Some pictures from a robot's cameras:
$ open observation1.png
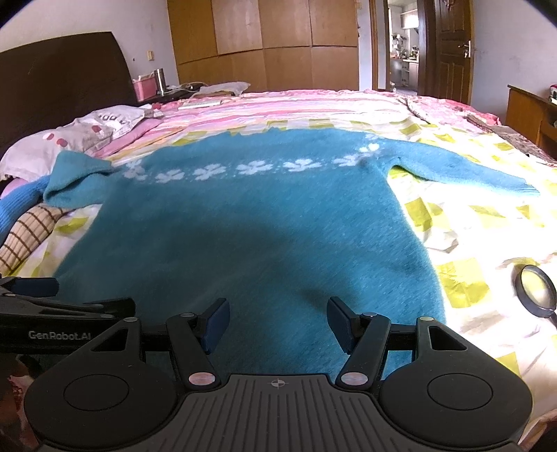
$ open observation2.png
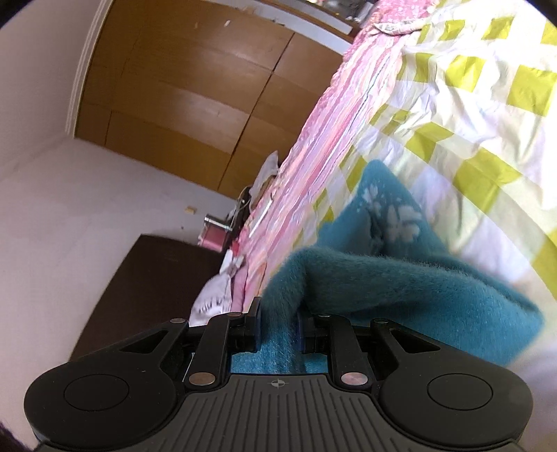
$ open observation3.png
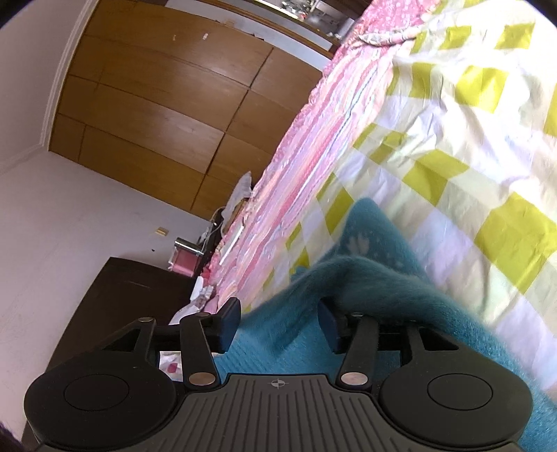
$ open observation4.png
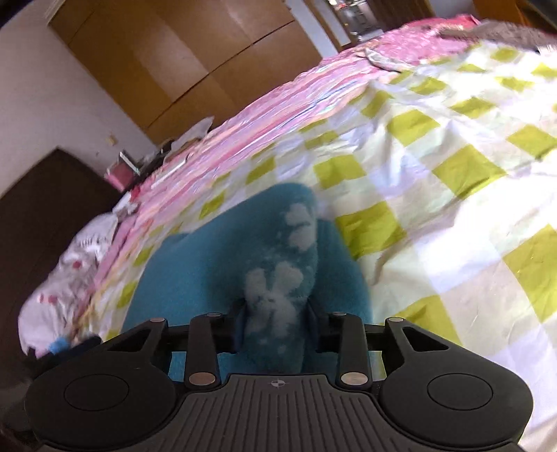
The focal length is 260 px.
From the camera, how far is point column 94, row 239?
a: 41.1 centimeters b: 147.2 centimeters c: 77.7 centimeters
c
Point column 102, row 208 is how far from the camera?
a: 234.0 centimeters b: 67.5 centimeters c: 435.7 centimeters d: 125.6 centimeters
d
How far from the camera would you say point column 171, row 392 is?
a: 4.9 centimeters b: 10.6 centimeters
a
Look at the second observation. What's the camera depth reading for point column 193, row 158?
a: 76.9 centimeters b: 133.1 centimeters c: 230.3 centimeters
c
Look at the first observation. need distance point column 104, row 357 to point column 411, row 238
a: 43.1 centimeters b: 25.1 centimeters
b
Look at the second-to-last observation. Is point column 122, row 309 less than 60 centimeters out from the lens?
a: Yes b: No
b
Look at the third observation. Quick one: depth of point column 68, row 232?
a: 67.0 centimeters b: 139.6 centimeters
b
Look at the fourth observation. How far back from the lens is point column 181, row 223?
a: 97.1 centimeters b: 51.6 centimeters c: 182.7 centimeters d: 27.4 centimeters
b
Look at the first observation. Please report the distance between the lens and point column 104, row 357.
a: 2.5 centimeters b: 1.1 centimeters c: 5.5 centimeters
c
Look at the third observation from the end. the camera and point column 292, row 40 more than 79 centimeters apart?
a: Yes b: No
a
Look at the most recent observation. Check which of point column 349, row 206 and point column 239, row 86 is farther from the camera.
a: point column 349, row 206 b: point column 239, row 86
b
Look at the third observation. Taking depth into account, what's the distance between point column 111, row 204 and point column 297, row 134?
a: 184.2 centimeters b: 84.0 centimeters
a
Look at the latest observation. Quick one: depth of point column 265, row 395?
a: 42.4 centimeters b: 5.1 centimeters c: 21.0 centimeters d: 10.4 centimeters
b
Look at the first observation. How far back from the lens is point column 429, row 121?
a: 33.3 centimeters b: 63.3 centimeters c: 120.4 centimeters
b
